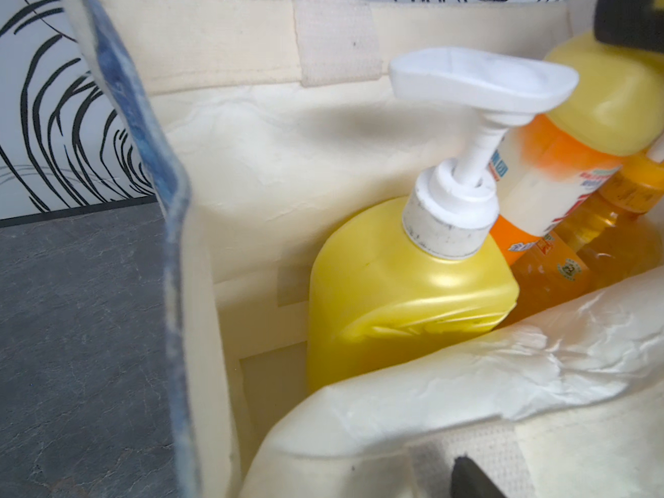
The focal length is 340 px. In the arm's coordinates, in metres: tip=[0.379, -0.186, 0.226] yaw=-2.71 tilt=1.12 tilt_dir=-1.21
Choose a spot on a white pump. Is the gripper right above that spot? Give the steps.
White pump: at (511, 87)
Where the gripper would land: (344, 471)
Error right in the picture ~ 0.039 m
Error up in the picture ~ 0.080 m
Picture right, in the arm's axes = (cos(yaw), sin(yaw)) = (cos(-2.71), sin(-2.71)) = (-0.908, -0.418)
Picture up, in the arm's axes = (-sin(yaw), cos(yaw)) = (0.418, -0.908)
Move = error right * picture right + error up * picture up = 0.039 * (-0.908, -0.418) + 0.080 * (0.418, -0.908) = (-0.002, -0.089) m
Goal = tip + move = (0.379, -0.186) + (-0.002, -0.089) = (0.377, -0.275) m
Distance to move = sqrt((-0.002)**2 + (-0.089)**2) = 0.089 m
Lined up (within 0.02 m)? 0.089 >= 0.02, so no
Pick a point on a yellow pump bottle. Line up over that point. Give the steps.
Yellow pump bottle: at (413, 286)
Where the gripper would land: (344, 471)
Error right in the picture ~ 0.031 m
Error up in the picture ~ 0.066 m
Picture right, in the arm's axes = (cos(yaw), sin(yaw)) = (cos(-2.71), sin(-2.71)) = (-0.908, -0.418)
Picture up, in the arm's axes = (-sin(yaw), cos(yaw)) = (0.418, -0.908)
Move = error right * picture right + error up * picture up = 0.031 * (-0.908, -0.418) + 0.066 * (0.418, -0.908) = (-0.001, -0.073) m
Goal = tip + move = (0.379, -0.186) + (-0.001, -0.073) = (0.378, -0.259) m
Distance to move = sqrt((-0.001)**2 + (-0.073)**2) = 0.073 m
Lined up before moving (within 0.02 m)? 0.073 >= 0.02, so no
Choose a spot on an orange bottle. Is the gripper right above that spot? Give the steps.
Orange bottle: at (602, 246)
Where the gripper would land: (344, 471)
Error right in the picture ~ 0.186 m
Error up in the picture ~ 0.138 m
Picture right, in the arm's axes = (cos(yaw), sin(yaw)) = (cos(-2.71), sin(-2.71)) = (-0.908, -0.418)
Picture up, in the arm's axes = (-sin(yaw), cos(yaw)) = (0.418, -0.908)
Move = error right * picture right + error up * picture up = 0.186 * (-0.908, -0.418) + 0.138 * (0.418, -0.908) = (-0.111, -0.203) m
Goal = tip + move = (0.379, -0.186) + (-0.111, -0.203) = (0.268, -0.389) m
Distance to move = sqrt((-0.111)**2 + (-0.203)**2) = 0.231 m
Lined up (within 0.02 m)? 0.231 >= 0.02, so no
